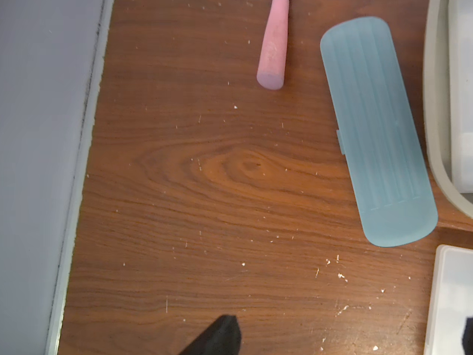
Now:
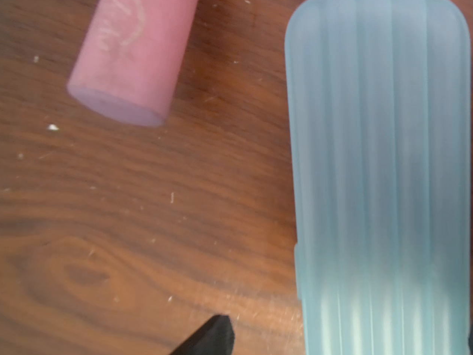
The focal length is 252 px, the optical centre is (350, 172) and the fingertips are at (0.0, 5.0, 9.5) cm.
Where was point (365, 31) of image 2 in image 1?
[348, 37]
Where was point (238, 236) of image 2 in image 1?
[312, 136]
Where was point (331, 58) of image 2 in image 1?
[338, 50]
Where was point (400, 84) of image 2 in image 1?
[367, 58]
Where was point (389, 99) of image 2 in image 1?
[364, 64]
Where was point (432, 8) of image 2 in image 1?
[371, 22]
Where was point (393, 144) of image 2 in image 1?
[370, 81]
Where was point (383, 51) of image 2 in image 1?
[356, 42]
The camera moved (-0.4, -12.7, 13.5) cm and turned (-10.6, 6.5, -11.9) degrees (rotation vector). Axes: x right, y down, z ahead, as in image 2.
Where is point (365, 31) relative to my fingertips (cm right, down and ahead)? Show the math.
Same point in image 1: (348, 37)
Lens distortion: small, but non-square pixels can throw off triangulation
Estimated depth ≈ 10.4 cm
Right of the camera ≈ 0.6 cm
Down from the camera ≈ -5.5 cm
Offset = (right, down, depth) − fingertips = (0.6, -5.5, 10.4) − (0.0, 5.0, 9.5) = (0.6, -10.5, 0.9) cm
Is that point where the fingertips would close? no
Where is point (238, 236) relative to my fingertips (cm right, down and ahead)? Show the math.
Same point in image 1: (312, 136)
Lens distortion: small
Corrected for the turn = (312, 136) rotated by (10.6, -6.5, 11.9) degrees = (294, 75)
Shift in y = 75 − 236 = -161 px
Pixels from centre = 75 − 172 = -97 px
Depth = (focal length × move down − pixels from centre × move ahead) ÷ shift = (252 × (-12.7) − (-97) × 13.5) ÷ (-161) = (-3200.4 − (-1309.5)) ÷ (-161) = -1890.9 ÷ (-161) = 11.7 cm
Right of the camera ≈ -5.2 cm
Down from the camera ≈ 2.8 cm
Offset = (right, down, depth) − fingertips = (-5.2, 2.8, 11.7) − (0.0, 5.0, 9.5) = (-5.2, -2.2, 2.2) cm
Is that point where the fingertips would close? no
